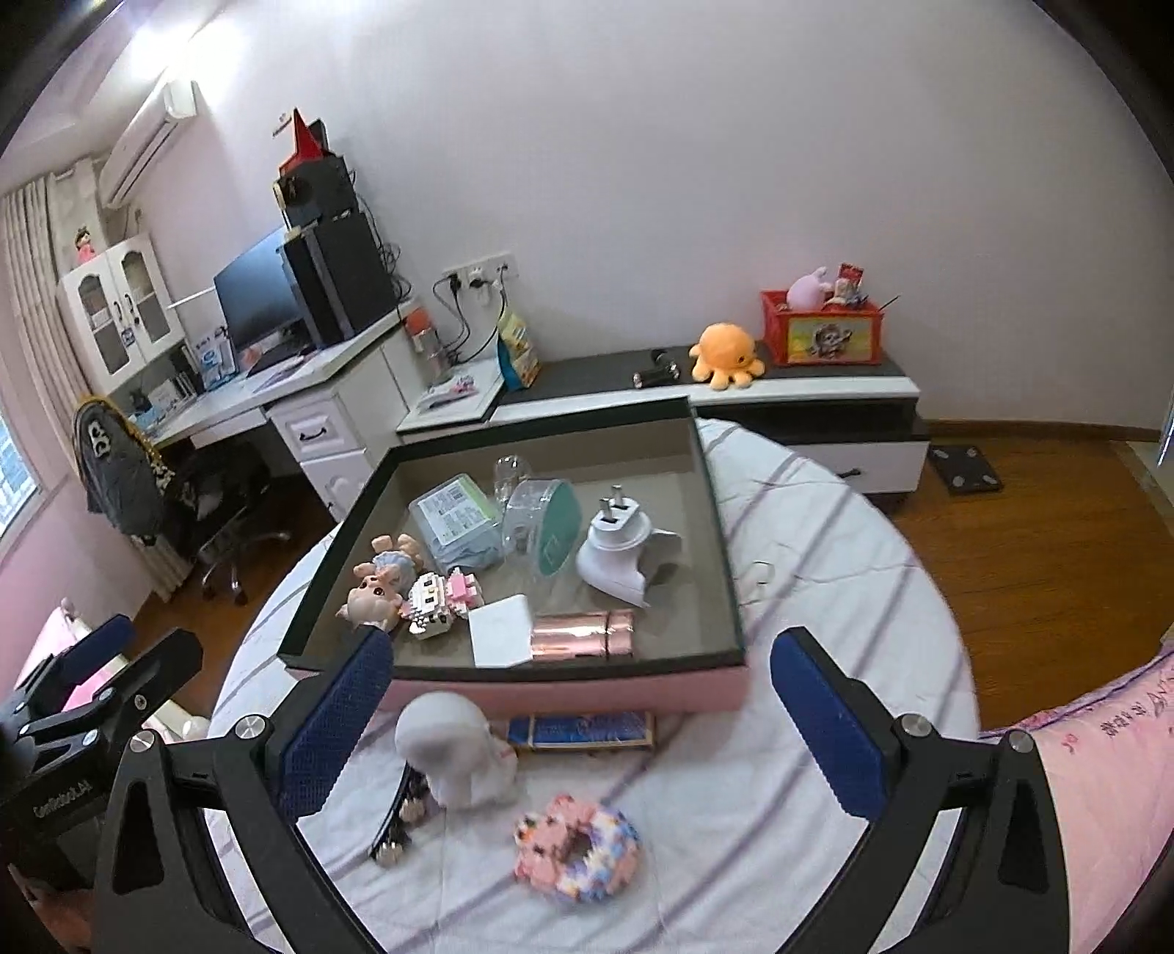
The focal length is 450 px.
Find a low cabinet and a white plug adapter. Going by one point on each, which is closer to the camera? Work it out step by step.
Low cabinet: pixel (808, 389), depth ~ 99.5 cm
White plug adapter: pixel (617, 551), depth ~ 25.6 cm
Depths: 25.6 < 99.5
Closer: white plug adapter
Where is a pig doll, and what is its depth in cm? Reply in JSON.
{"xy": [371, 584], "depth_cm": 29.1}
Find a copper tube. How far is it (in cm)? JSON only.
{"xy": [584, 635], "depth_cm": 21.6}
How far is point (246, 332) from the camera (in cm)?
132.9
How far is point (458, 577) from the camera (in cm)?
29.8
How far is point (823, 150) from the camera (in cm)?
83.6
